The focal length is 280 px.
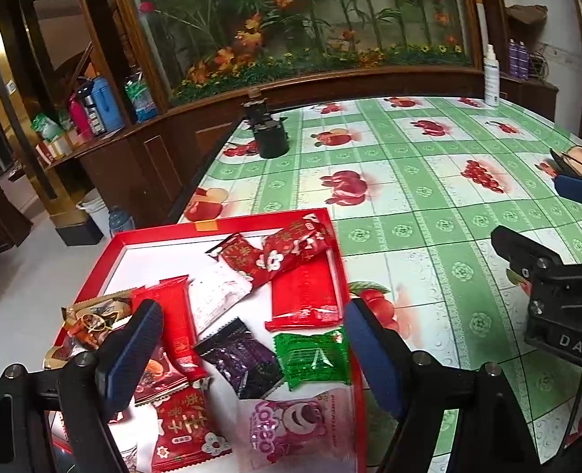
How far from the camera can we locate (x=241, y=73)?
3.994 ft

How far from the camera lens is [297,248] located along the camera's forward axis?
23.1 cm

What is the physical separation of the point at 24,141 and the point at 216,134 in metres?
1.521

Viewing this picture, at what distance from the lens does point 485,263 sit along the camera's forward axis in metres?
0.225

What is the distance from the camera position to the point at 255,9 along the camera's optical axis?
99.7 cm

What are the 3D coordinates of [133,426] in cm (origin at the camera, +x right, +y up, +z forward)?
(-11.0, -14.5, 14.5)

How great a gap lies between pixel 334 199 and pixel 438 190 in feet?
0.467

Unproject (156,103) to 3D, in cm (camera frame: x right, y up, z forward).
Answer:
(-70.9, 72.3, 124.2)

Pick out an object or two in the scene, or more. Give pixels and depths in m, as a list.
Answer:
- pink bear packet (288, 427): 0.135 m
- red tray (221, 223): 0.297 m
- dark purple packet (241, 355): 0.181 m
- flat red packet (304, 297): 0.218 m
- green packet (313, 358): 0.176 m

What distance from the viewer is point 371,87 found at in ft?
3.924

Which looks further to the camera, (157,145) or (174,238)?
(157,145)

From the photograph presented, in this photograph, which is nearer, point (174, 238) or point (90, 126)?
point (174, 238)

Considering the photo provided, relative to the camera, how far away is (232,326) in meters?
0.203

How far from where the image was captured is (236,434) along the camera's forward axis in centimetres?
14.5

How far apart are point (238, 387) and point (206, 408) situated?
28 millimetres

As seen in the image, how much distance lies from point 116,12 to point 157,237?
1.711 meters

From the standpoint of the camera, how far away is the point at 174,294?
224mm

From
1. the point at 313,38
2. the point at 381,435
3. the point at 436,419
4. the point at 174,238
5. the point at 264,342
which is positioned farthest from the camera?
the point at 313,38
